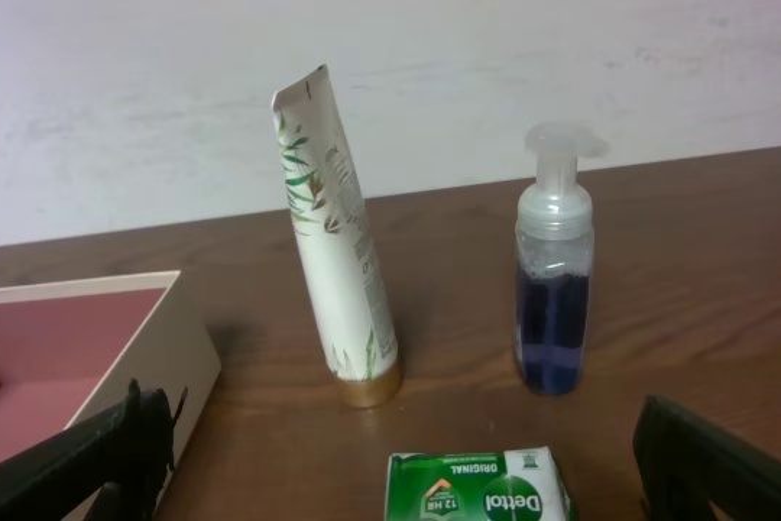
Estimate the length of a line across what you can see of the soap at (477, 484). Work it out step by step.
Actual span ≈ 8.6 cm
Opposite edges: (386, 484), (561, 484)
Apparent span = 561 - 386 = 175 px
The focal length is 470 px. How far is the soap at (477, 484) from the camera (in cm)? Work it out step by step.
Distance = focal length · actual span / apparent span = 470 · 8.6 / 175 = 23.1 cm
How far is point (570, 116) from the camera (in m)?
0.576
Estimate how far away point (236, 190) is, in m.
0.608
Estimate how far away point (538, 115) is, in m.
0.574
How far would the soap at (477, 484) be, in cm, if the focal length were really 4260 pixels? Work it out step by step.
Distance = focal length · actual span / apparent span = 4260 · 8.6 / 175 = 209.3 cm
